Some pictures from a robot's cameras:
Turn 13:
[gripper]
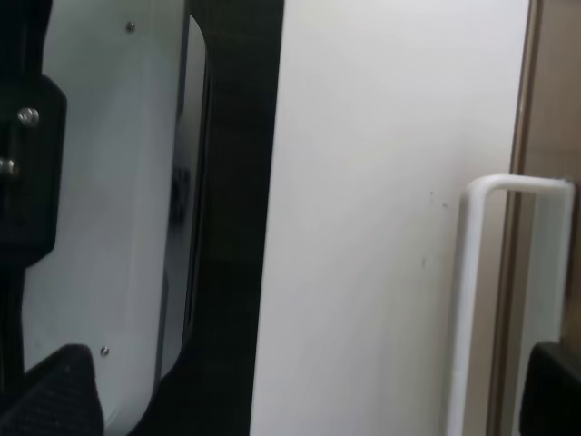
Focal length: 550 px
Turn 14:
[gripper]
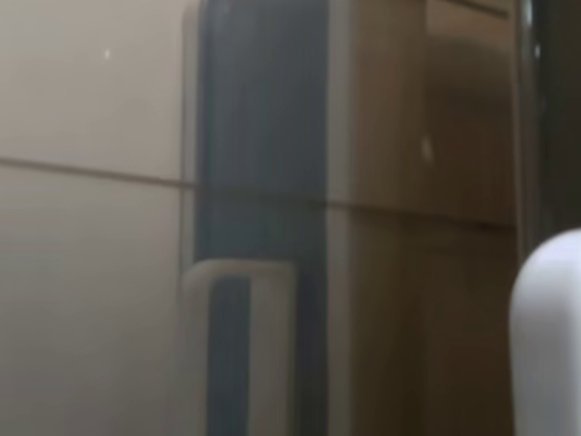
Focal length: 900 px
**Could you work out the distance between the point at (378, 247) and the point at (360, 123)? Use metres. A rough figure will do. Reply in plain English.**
roughly 0.03 m

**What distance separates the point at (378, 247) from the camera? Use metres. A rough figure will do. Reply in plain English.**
0.25 m.

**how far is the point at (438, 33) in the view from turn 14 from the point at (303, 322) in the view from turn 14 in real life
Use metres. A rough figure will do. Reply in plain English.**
About 0.09 m.

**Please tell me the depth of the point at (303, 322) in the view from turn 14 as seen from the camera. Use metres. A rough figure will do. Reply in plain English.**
Close to 0.25 m.

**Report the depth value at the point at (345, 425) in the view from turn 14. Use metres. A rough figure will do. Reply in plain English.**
About 0.25 m from the camera.

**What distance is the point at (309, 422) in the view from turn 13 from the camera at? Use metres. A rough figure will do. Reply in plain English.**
Maybe 0.33 m.

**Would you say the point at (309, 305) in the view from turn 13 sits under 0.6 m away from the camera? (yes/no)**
yes

